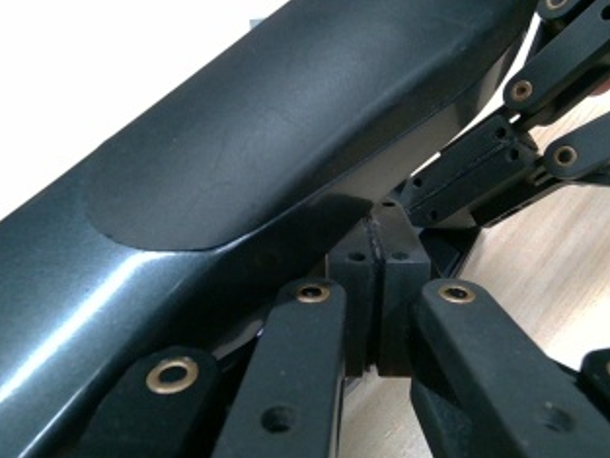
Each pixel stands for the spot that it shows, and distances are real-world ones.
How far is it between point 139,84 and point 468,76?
0.199 meters

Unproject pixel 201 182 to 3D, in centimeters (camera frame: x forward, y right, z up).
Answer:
(6.0, -1.4, 0.7)

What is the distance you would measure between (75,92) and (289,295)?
0.206 metres

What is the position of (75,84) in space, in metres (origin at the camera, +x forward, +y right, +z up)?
(0.228, -0.120, 0.076)

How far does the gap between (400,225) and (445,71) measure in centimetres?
3.9

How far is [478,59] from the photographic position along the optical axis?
0.068m

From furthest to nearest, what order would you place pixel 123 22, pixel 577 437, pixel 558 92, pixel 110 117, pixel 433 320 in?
pixel 123 22
pixel 110 117
pixel 558 92
pixel 433 320
pixel 577 437

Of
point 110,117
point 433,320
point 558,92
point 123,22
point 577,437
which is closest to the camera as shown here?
point 577,437

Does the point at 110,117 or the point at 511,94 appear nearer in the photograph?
the point at 511,94

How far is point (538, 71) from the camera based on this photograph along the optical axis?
0.100 m

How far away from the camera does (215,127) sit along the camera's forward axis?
0.202 feet

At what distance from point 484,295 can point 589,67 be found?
6.8cm

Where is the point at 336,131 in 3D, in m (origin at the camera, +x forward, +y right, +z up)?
(0.061, 0.005, 0.014)

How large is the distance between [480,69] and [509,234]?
0.338 ft

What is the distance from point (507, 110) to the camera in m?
0.106

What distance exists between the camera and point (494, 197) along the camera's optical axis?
0.112 m

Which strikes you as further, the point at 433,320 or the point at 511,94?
the point at 511,94

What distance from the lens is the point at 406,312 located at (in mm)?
81

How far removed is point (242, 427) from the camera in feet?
0.157

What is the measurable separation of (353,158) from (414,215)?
69 mm

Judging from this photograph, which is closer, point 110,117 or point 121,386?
point 121,386

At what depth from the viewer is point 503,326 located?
0.064 metres

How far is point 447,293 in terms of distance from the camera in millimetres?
75
